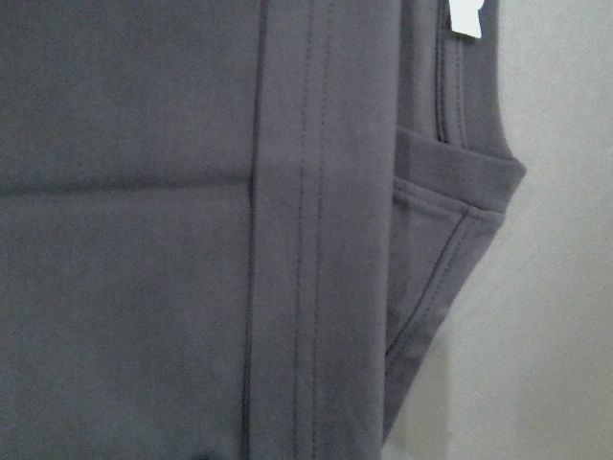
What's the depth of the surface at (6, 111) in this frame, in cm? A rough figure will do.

Approximately 13 cm

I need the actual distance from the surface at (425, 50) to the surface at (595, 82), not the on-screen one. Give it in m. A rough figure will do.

Approximately 0.07 m

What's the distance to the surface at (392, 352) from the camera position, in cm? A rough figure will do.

Approximately 15 cm

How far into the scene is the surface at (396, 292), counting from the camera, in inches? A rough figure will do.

Approximately 6 in

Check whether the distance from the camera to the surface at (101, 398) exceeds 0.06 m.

Yes

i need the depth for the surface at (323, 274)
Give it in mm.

Approximately 144 mm

